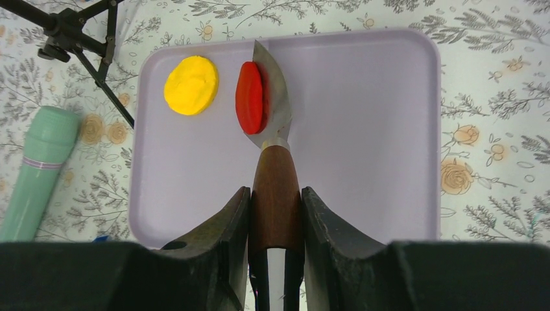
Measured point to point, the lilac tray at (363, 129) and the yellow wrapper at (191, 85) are 183 millimetres apart.
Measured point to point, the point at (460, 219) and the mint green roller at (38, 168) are 441 millimetres apart.
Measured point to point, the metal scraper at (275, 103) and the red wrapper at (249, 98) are 34 millimetres apart.
